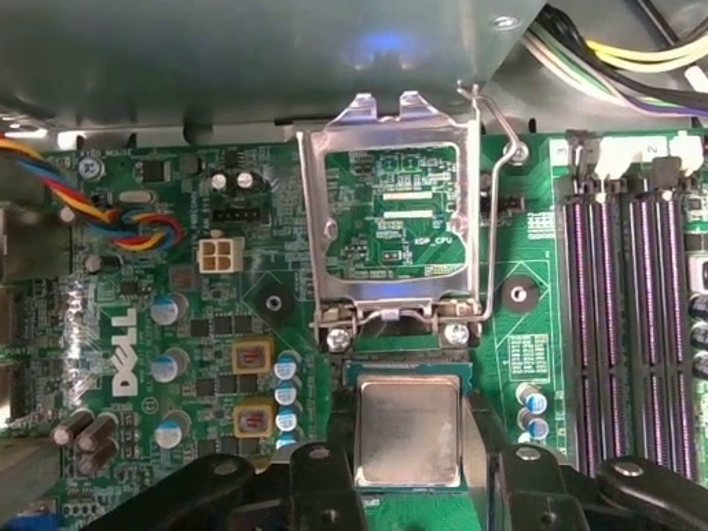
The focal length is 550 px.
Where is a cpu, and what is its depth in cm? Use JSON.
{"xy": [410, 423], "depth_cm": 15.8}
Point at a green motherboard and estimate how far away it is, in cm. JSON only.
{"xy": [540, 352], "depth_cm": 16.6}
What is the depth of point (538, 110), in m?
0.181
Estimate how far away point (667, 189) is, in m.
0.157
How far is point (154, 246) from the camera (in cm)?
16.4
